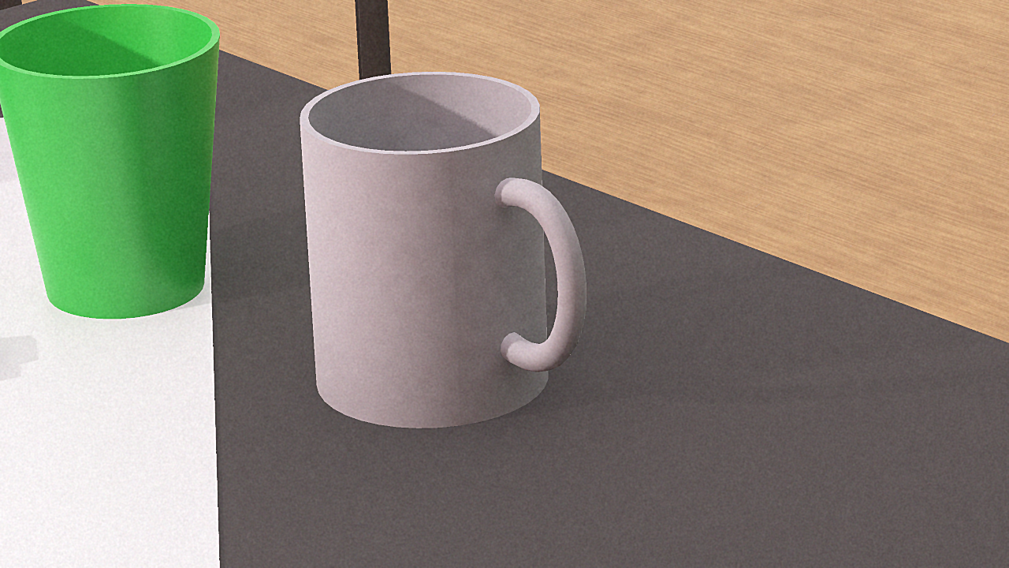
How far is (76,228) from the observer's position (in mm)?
1224

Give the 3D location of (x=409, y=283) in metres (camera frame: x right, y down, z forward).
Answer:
(-0.033, 0.000, 1.122)

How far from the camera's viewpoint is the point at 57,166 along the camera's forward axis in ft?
3.976

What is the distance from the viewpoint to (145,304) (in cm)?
124.1

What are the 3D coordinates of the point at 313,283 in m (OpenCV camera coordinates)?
(-0.069, 0.000, 1.155)

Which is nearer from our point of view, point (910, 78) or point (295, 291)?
point (295, 291)

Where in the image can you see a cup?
(114, 151)

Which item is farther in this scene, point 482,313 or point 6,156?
point 6,156

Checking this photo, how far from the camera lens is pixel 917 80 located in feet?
12.987

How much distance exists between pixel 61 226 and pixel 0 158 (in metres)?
0.194

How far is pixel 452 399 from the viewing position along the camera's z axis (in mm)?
1141

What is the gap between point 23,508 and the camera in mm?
1095

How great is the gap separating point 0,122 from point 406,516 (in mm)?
445

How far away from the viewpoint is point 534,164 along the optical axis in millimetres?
1135

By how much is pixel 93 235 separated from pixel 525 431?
0.198 meters

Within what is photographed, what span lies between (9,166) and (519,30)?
281.5 centimetres

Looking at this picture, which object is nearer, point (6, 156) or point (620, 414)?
point (620, 414)

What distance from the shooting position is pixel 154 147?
1.210 meters
